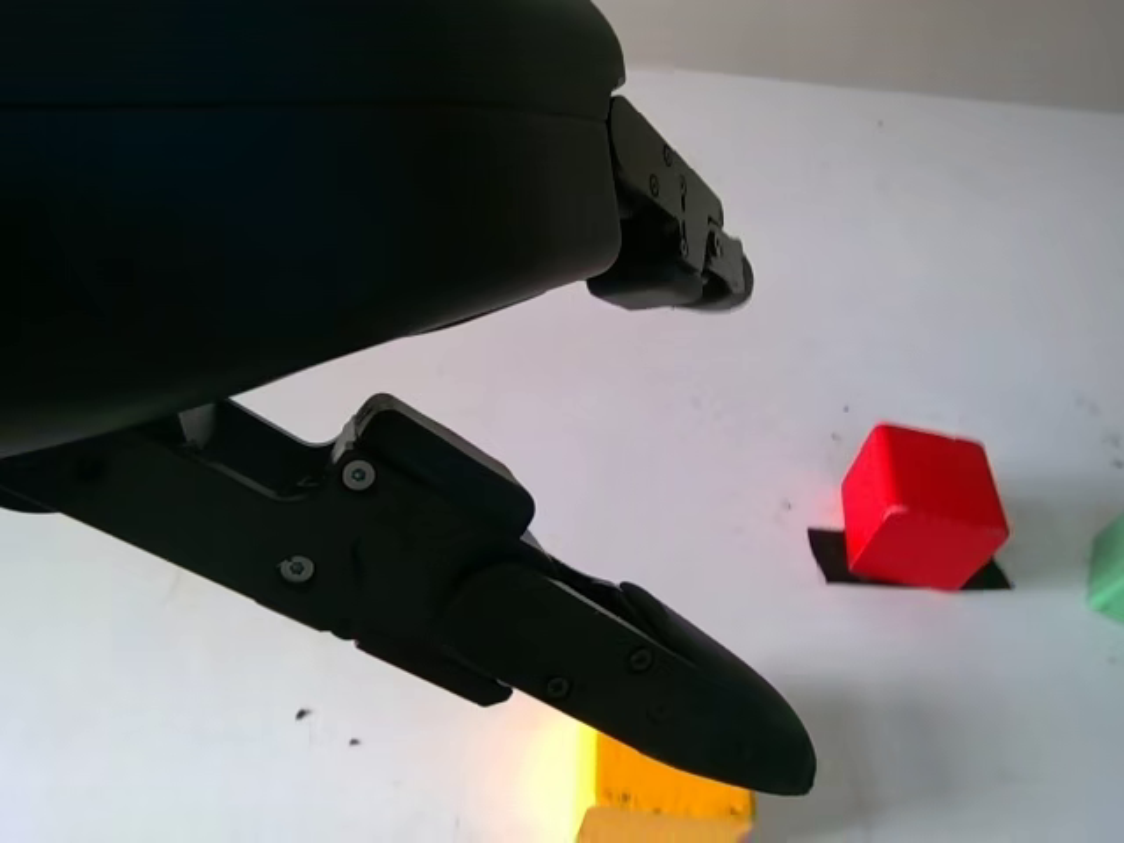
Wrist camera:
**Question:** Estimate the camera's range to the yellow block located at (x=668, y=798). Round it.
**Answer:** Looks like 18cm.

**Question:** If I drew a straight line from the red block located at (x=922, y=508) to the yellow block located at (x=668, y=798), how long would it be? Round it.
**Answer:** Around 15cm.

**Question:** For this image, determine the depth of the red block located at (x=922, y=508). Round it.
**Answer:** Depth: 26cm.

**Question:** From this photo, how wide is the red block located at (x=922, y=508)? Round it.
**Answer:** Looks like 6cm.

